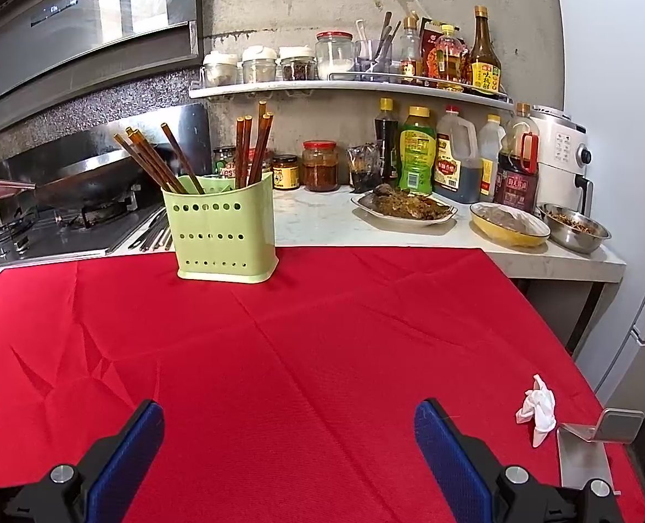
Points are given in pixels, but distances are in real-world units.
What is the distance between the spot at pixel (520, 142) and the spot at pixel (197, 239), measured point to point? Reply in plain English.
Straight-line distance, the spot at pixel (520, 142) to the spot at pixel (197, 239): 0.746m.
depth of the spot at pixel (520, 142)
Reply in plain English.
Along the camera's viewing axis, the spot at pixel (520, 142) is 0.686m out.
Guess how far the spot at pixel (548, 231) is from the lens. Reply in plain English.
In camera coordinates, the spot at pixel (548, 231) has a depth of 0.590m.
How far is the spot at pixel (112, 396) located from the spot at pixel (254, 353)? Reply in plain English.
The direct distance between the spot at pixel (112, 396) and the spot at pixel (254, 353) works out to 0.153m.
